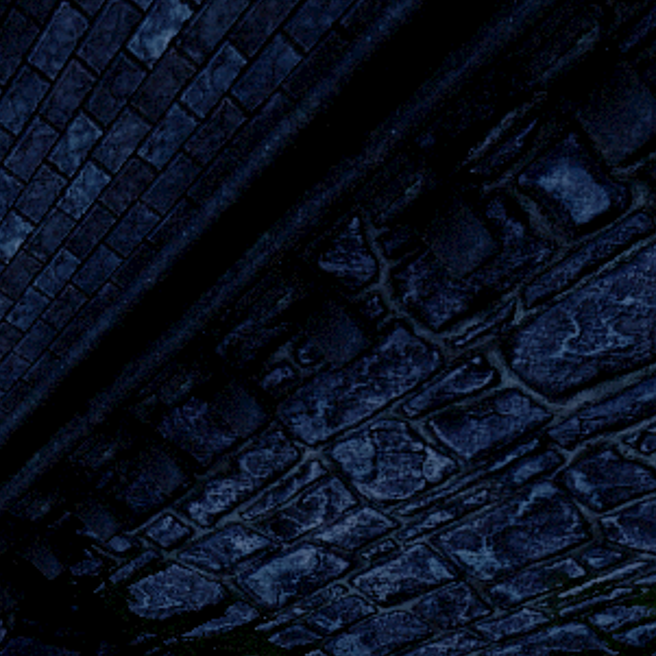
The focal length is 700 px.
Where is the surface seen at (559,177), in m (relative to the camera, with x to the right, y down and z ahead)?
(1.24, -0.79, 3.77)

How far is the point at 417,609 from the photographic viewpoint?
637 centimetres

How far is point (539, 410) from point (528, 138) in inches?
76.0

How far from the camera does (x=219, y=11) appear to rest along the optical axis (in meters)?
3.05

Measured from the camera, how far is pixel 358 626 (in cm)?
669

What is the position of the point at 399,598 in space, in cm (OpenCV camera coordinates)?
(67, 252, 630)

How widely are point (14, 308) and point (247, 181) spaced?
1.76m

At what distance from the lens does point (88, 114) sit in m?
3.40

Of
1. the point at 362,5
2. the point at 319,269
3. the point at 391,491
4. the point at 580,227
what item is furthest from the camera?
the point at 391,491

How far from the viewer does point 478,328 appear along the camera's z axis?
4407mm

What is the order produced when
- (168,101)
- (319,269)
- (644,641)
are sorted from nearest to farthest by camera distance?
(168,101)
(319,269)
(644,641)

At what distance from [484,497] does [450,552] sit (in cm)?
77

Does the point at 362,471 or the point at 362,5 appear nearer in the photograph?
the point at 362,5

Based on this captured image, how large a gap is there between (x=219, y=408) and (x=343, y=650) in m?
3.56

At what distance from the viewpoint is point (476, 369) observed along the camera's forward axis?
181 inches

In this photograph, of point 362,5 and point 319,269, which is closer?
point 362,5

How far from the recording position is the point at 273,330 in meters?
4.65

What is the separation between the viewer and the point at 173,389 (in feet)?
15.0

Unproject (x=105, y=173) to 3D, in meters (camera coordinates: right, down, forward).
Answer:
(-1.11, -0.76, 3.57)

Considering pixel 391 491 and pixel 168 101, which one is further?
pixel 391 491

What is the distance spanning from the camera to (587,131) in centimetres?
346

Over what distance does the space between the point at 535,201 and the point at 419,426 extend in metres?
1.85

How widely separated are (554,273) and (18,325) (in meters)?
3.22
